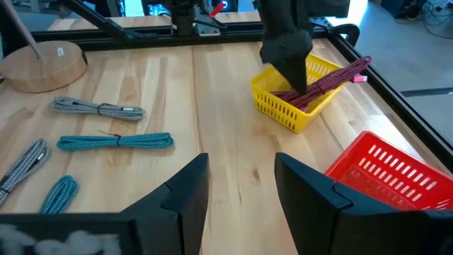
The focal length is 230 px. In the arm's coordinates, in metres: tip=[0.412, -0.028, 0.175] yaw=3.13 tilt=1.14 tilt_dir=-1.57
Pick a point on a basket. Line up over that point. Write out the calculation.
Basket: at (298, 95)
Going straight down, the gripper lands: below the picture
Gap right in the picture ≈ 0.100 m
Gap up in the picture ≈ 0.228 m
Picture right, in the arm's axes = (cos(yaw), sin(yaw)) = (cos(3.13), sin(3.13)) = (-1.000, 0.012)
Picture up, in the arm's axes = (-sin(yaw), cos(yaw)) = (-0.012, -1.000)
Move = gap right × picture right + gap up × picture up = 0.100 × (-1.000, 0.012) + 0.228 × (-0.012, -1.000) = (-0.103, -0.227) m
Target = tip + move = (0.412, -0.028) + (-0.103, -0.227) = (0.309, -0.255) m
Length of the move = √((-0.103)² + (-0.227)²) = 0.249 m
Lined up before the move (within 0.02 m)? 0.249 ≥ 0.02, so no
